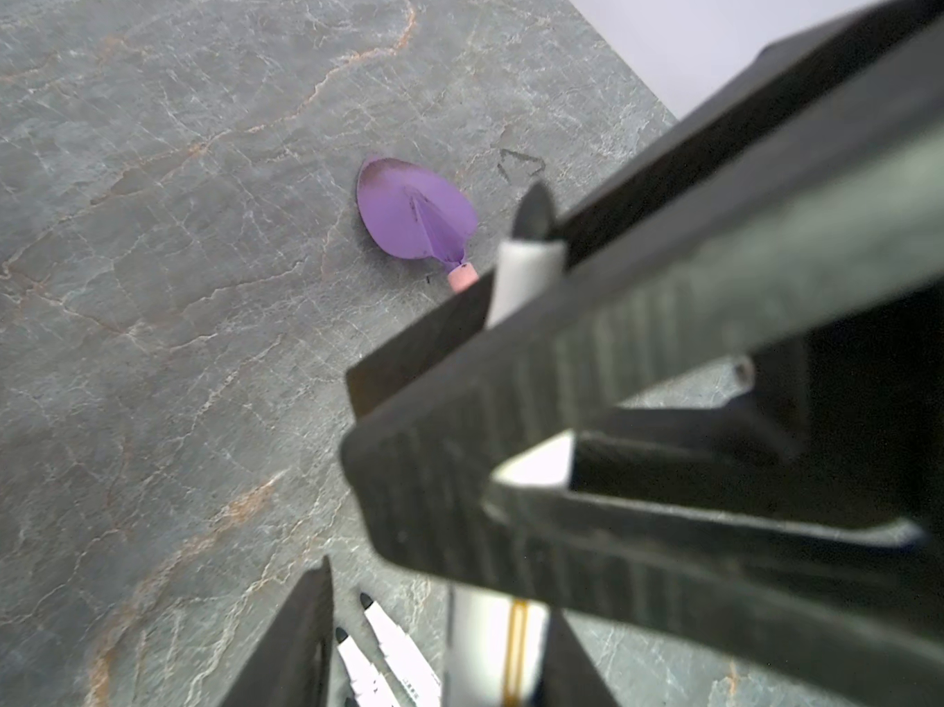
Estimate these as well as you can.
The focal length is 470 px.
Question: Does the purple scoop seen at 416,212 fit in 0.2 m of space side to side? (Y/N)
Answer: Y

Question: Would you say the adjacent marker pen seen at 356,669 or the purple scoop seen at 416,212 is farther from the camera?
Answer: the purple scoop

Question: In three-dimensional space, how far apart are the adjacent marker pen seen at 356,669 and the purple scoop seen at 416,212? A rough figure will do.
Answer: 0.23 m

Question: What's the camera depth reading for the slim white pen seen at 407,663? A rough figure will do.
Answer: 0.07 m

